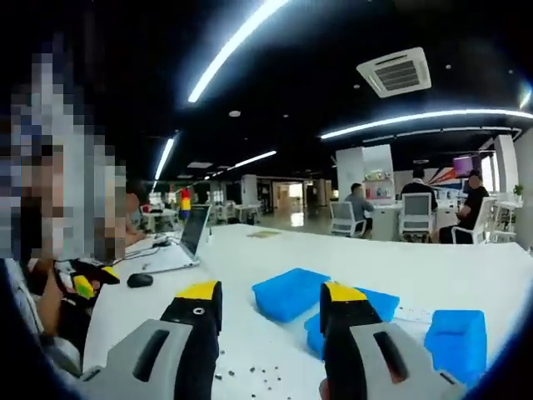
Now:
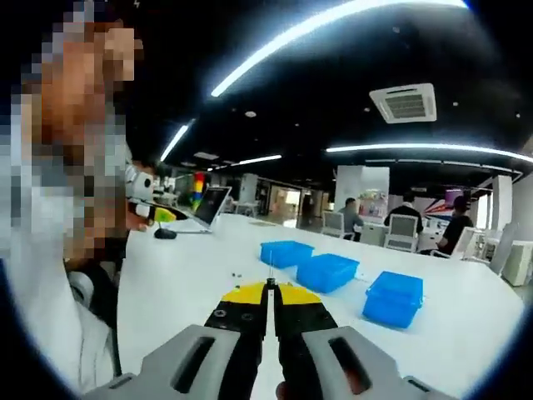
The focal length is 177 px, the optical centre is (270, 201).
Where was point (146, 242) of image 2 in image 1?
[117, 298]
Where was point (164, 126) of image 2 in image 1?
[151, 143]
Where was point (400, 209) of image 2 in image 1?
[411, 187]
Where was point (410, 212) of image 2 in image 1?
[423, 189]
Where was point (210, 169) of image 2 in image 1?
[207, 177]
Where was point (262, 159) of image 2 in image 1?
[257, 158]
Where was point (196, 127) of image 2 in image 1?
[182, 138]
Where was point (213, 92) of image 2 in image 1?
[191, 98]
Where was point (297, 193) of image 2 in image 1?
[299, 185]
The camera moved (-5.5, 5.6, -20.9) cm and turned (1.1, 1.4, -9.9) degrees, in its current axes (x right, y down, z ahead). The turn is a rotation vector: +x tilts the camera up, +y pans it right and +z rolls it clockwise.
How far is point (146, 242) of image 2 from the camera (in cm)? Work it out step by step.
Match in image 1: (117, 298)
Lens distortion: too large to triangulate
Estimated depth ≈ 50.3 cm
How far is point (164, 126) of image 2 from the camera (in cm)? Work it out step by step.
Match in image 1: (151, 143)
Lens distortion: too large to triangulate
Estimated depth ≈ 373.4 cm
